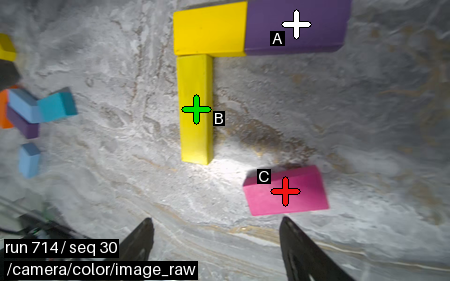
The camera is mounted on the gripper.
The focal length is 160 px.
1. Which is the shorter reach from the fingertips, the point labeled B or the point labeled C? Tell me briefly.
closer: the point labeled C
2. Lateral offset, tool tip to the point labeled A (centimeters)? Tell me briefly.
Roughly 4.9 centimeters right.
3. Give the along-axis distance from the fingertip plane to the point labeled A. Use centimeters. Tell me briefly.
Roughly 5.9 centimeters ahead of the tips.
